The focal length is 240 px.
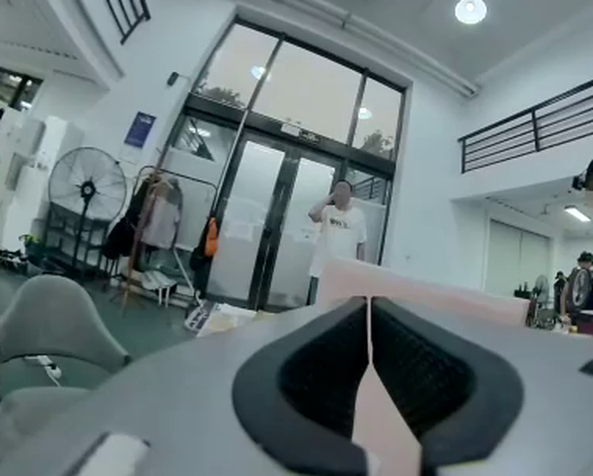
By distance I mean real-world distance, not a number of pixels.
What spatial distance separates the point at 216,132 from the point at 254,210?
1265 millimetres

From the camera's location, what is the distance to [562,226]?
389.0 cm

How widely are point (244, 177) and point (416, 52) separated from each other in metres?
3.565

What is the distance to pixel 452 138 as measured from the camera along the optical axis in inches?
137.42

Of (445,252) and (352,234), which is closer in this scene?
(352,234)

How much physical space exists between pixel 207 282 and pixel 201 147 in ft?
5.984

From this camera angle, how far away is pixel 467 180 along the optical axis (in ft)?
10.588

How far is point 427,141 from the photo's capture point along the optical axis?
3.424 metres

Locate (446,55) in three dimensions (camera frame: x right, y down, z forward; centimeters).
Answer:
(291.8, -368.0, 320.1)

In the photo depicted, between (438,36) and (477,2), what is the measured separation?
1.544 metres

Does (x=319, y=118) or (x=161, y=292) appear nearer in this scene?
(x=161, y=292)

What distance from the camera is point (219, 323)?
2.683 m

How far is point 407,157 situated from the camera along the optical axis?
3382 millimetres

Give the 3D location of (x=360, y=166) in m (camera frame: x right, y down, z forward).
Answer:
(1.000, -1.127, 3.550)

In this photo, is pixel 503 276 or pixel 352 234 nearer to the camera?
pixel 352 234

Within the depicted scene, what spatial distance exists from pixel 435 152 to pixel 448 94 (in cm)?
146.0

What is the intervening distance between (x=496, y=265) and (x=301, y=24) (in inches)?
233.17

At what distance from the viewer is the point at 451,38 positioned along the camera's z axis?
9.364 feet

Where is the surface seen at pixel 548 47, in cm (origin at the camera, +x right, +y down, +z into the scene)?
(392.0, -292.3, 155.7)

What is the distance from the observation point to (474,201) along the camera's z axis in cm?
361.2

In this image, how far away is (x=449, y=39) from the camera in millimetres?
2918
